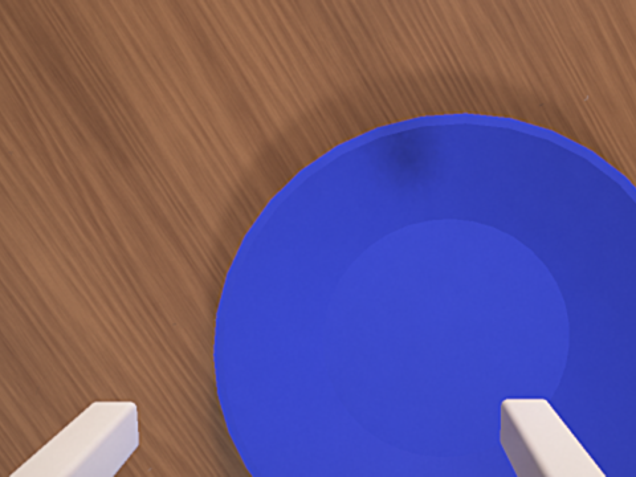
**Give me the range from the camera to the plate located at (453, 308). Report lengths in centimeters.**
19.7 cm

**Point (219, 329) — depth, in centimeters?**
18.5 cm

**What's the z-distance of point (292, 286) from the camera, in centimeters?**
19.3 cm

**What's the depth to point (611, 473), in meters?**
0.187 m

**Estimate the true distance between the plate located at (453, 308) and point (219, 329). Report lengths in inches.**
3.2 in

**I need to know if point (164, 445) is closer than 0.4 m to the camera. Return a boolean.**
true

